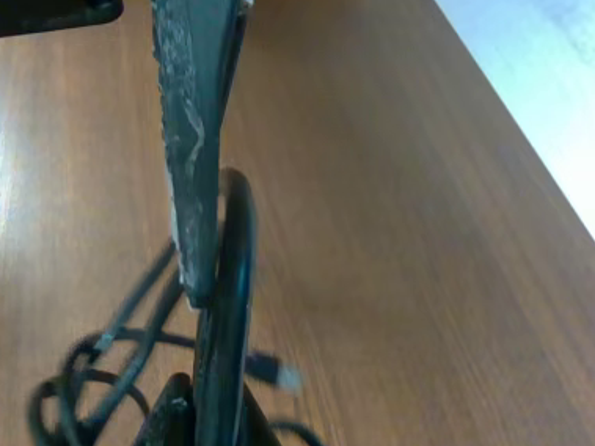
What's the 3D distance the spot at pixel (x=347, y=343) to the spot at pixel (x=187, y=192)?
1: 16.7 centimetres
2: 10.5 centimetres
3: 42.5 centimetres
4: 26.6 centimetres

3

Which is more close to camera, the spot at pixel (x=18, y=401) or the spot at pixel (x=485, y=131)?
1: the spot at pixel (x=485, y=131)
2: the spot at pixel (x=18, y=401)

2

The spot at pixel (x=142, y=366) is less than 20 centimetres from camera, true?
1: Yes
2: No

2

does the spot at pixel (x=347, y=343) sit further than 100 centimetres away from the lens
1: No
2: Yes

1

